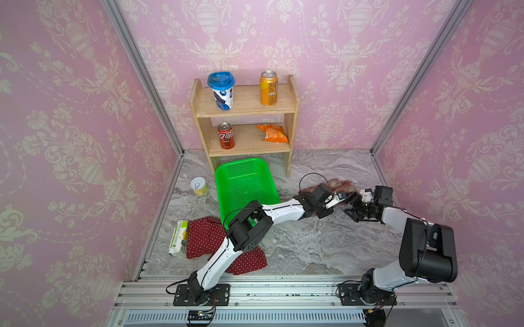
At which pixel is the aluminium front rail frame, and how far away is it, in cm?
(255, 301), 74.6 cm
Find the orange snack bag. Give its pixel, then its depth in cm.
(274, 133), 91.9 cm
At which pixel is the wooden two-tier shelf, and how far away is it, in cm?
(234, 120), 109.8 cm
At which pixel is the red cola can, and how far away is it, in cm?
(225, 131), 85.9 cm
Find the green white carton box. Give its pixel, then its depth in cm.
(178, 241), 84.2 cm
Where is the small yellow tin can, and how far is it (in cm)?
(199, 186), 100.3 cm
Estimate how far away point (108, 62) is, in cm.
71.9
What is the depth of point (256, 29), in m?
0.771
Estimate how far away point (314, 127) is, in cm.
113.4
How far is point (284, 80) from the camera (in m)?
0.910
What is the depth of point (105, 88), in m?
0.697
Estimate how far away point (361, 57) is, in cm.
84.4
